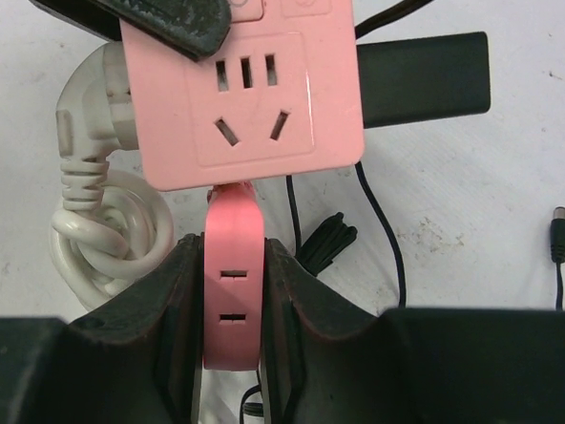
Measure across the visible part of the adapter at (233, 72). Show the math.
Physical span ~ 5.8 cm
Opposite edges: (130, 87), (356, 55)
Span in the image = sqrt((356 - 130)**2 + (87 - 55)**2) = 228 px
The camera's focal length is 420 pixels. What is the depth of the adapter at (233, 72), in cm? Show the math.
Distance = focal length * physical span / span in the image = 420 * 5.8 / 228 = 10.7 cm
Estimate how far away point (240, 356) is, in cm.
11.9
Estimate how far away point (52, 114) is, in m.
0.303
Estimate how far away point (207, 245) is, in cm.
11.4
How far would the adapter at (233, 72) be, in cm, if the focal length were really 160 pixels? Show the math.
Distance = focal length * physical span / span in the image = 160 * 5.8 / 228 = 4.1 cm
